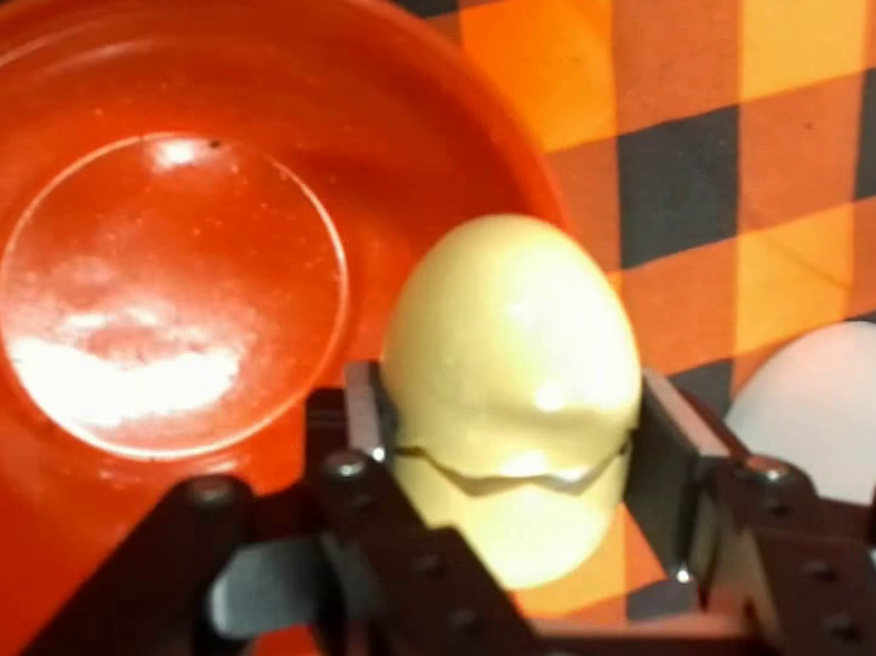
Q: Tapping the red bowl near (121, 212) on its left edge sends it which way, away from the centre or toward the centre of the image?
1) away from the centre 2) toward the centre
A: 2
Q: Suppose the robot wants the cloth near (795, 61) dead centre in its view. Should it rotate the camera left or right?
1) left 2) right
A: 2
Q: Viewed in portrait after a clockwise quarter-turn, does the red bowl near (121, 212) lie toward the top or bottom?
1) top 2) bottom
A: 1
